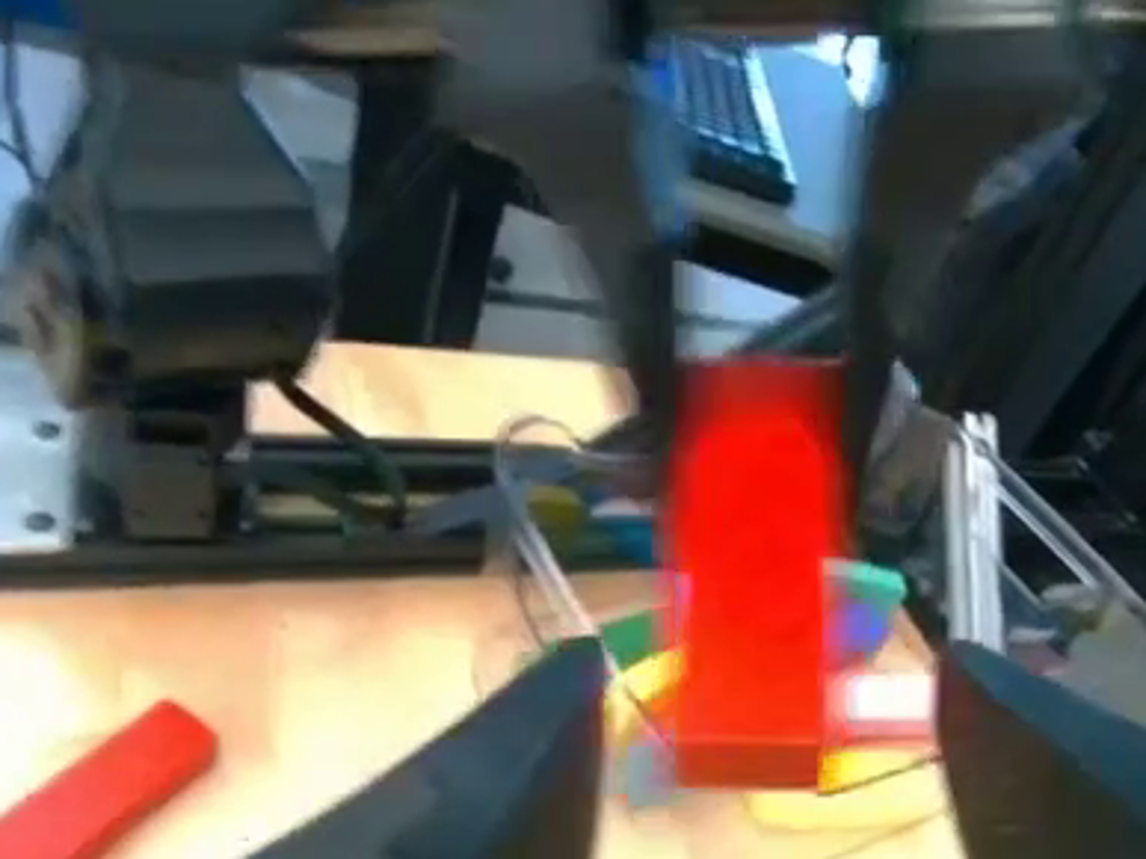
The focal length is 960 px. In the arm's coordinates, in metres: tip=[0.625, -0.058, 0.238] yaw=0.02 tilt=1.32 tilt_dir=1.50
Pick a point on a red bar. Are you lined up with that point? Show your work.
Red bar: pixel (54, 833)
Where the gripper would land if lowered vertically: below the image
Offset right in the image ≈ -0.139 m
Offset up in the image ≈ 0.099 m
Image right, in the arm's axes = (cos(yaw), sin(yaw)) = (cos(0.02), sin(0.02)) = (1.000, 0.020)
Image up, in the arm's axes = (-sin(yaw), cos(yaw)) = (-0.020, 1.000)
Move = offset right * image right + offset up * image up = -0.139 * (1.000, 0.020) + 0.099 * (-0.020, 1.000) = (-0.141, 0.096) m
New position = tip + move = (0.625, -0.058) + (-0.141, 0.096) = (0.484, 0.038) m
Length of the move = sqrt((-0.141)^2 + 0.096^2) = 0.171 m
Lined up (within 0.02 m)? 0.171 >= 0.02, so no
